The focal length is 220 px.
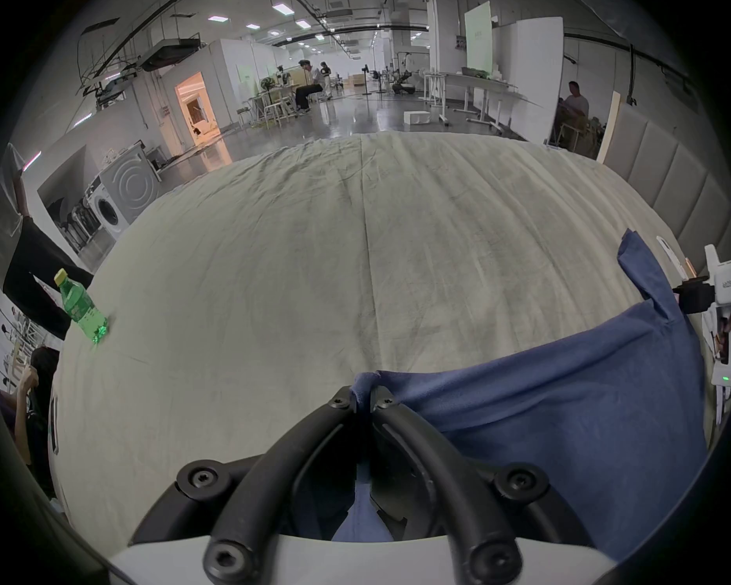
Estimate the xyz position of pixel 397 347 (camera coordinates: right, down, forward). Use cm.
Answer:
(2.5, 4.4, 17.1)

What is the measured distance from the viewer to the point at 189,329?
0.655 ft

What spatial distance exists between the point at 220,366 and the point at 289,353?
73 millimetres

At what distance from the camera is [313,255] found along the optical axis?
0.24m

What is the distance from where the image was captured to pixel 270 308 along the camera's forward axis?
0.21 meters

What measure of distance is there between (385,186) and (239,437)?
14.20 inches

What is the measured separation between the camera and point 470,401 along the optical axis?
0.12 m

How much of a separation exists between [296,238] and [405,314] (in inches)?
6.55

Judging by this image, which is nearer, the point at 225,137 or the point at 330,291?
the point at 330,291

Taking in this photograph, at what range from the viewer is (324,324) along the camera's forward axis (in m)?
0.19

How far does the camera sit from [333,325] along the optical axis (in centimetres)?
18.9

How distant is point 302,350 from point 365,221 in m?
0.17

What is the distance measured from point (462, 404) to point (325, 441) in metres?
0.10

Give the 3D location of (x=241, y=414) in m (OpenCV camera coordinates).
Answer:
(-0.101, 0.100, 0.146)

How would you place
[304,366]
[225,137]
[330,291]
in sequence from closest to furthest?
[304,366] → [330,291] → [225,137]

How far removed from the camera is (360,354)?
0.561 ft

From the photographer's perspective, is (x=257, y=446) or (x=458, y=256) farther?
(x=458, y=256)

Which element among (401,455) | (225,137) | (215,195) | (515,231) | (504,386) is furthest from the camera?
(225,137)

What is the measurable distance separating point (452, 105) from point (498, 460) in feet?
16.96

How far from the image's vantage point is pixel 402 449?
6.4 cm

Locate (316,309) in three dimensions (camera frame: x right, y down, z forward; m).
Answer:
(-0.045, 0.016, 0.200)

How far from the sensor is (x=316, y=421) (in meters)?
0.07
